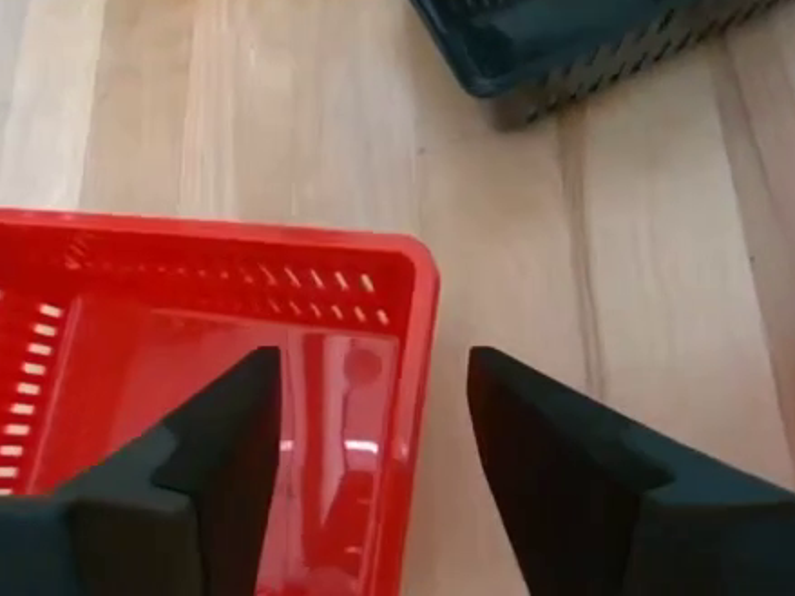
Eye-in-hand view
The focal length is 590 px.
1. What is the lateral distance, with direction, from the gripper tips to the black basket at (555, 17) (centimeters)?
7.3 to the right
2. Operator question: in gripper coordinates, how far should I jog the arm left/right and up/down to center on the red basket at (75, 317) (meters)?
0.104 to the left, then 0.036 down
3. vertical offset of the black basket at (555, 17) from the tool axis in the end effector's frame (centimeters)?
7.1 up
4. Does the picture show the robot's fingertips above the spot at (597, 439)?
yes
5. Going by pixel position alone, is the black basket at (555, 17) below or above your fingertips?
above
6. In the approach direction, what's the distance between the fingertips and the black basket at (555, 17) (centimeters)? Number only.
13.0
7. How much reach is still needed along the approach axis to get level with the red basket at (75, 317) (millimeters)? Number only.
108
